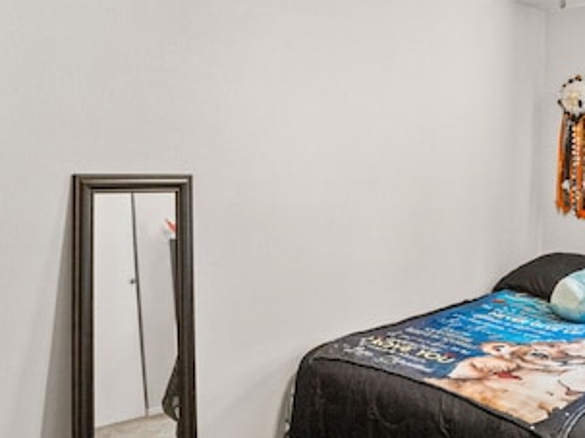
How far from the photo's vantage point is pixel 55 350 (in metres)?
2.42

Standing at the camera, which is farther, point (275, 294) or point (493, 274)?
point (493, 274)

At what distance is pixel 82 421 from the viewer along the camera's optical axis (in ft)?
7.83

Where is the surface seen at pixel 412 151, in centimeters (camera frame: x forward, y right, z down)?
(339, 67, -38)

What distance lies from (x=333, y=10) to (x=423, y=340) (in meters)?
1.63

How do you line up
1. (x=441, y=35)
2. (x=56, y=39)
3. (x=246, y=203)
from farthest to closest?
(x=441, y=35) → (x=246, y=203) → (x=56, y=39)

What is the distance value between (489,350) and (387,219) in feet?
3.11

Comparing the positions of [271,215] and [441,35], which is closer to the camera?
[271,215]

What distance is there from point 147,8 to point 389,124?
1355 millimetres

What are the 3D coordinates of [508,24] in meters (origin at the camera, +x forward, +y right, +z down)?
(3.83, 1.40, -1.27)

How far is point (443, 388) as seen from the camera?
2.27 meters

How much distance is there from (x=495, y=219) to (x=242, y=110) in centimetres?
193

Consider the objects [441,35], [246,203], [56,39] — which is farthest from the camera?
[441,35]

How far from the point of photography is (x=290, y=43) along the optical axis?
113 inches

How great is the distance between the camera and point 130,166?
2.50 meters

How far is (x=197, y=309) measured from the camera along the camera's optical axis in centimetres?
269

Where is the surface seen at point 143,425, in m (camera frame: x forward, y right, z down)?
(2.55, -0.54, 0.78)

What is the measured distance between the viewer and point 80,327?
2.39 meters

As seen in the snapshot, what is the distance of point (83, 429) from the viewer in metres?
2.39

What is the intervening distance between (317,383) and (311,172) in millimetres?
958

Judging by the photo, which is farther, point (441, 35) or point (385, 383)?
point (441, 35)

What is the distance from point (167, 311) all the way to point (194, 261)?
8.7 inches

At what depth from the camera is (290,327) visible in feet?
9.74
